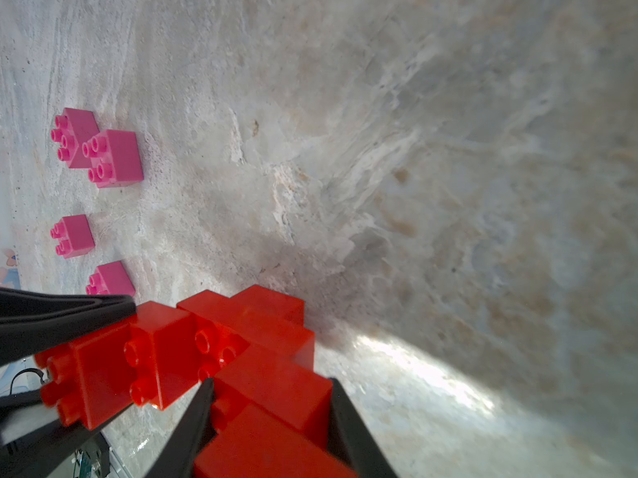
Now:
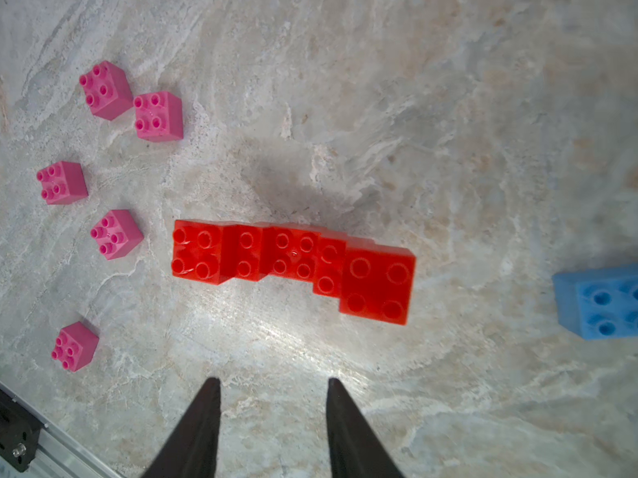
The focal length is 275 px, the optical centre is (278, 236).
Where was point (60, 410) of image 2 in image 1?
[116, 440]
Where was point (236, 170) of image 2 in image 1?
[193, 213]
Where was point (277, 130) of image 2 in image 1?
[227, 152]
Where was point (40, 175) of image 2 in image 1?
[52, 233]
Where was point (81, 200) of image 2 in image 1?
[92, 251]
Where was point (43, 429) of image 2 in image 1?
[110, 451]
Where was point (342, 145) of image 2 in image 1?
[313, 161]
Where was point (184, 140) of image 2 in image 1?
[145, 181]
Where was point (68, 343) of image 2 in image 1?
hidden
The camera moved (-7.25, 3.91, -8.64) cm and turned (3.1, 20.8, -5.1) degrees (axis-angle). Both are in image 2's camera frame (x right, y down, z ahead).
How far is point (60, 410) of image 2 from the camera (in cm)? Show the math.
In image 1: (116, 440)
Lens distortion: small, but non-square pixels can throw off triangulation
Depth: about 31.4 cm
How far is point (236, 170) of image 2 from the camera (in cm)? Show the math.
In image 1: (193, 213)
Lens distortion: small
With the camera's turn undone = (193, 213) rotated by (-3.1, -20.8, 5.1) degrees = (67, 211)
Parallax in x = 67 - 236 = -169 px
Pixels from centre = 67 - 278 = -211 px
Depth = (focal length * move right - pixels from centre * move ahead) / parallax = (275 * (-7.25) - (-211) * (-8.64)) / (-169) = (-1993.75 - 1823.04) / (-169) = -3816.79 / (-169) = 22.6 cm
